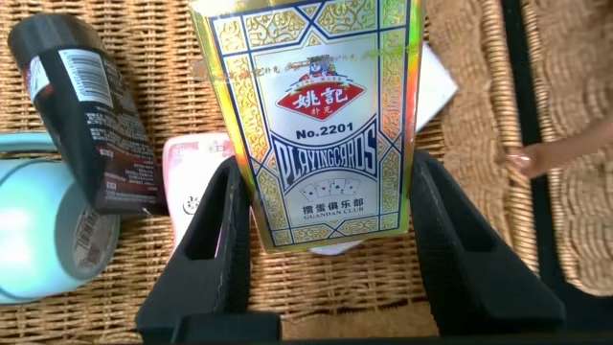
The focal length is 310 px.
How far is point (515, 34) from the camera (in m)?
0.242
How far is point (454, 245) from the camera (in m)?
0.082
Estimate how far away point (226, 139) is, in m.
0.188
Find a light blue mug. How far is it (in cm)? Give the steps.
Location: (58, 239)
Endpoints: (59, 162), (59, 292)
Size in pixels = 292 - 162 = 130 px
Physical size ≈ 6.7 cm
Depth = focal length × physical size / size in pixels = 310 × 6.7 / 130 = 16.0 cm
